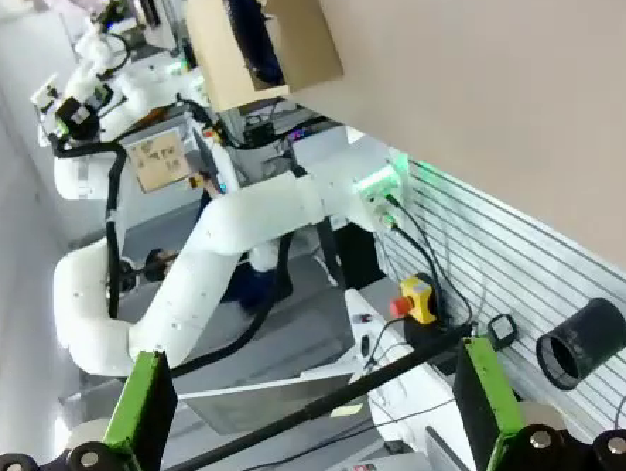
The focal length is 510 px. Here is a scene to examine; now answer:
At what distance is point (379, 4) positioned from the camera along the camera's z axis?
17.02 inches

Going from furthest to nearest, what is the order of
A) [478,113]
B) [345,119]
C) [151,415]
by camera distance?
[345,119]
[478,113]
[151,415]

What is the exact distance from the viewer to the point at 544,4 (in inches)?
11.47

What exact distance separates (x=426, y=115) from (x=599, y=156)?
17.6 cm

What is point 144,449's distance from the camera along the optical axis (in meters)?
0.111

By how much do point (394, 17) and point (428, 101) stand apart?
8.0 cm

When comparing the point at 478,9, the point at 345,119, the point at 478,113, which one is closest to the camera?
the point at 478,9

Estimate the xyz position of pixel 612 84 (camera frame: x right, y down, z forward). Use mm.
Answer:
(187, -92, 274)

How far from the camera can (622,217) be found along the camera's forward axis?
0.306 m

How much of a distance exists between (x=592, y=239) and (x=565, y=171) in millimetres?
53

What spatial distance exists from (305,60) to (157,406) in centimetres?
45.8

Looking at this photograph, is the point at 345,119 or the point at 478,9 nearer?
the point at 478,9

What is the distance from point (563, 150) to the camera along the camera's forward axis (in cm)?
33.1

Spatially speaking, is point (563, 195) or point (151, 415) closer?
point (151, 415)

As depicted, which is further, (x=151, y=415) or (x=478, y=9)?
(x=478, y=9)

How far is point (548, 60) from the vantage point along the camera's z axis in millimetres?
310

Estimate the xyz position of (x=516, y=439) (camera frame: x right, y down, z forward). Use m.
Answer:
(0.043, 0.042, 0.096)

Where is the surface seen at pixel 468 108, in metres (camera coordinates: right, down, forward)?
(0.126, -0.102, 0.396)

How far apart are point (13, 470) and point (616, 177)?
35.0 centimetres

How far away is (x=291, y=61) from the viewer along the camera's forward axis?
520mm

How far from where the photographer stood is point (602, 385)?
1.784 ft

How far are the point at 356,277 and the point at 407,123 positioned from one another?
0.557m

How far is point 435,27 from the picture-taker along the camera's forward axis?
388 mm
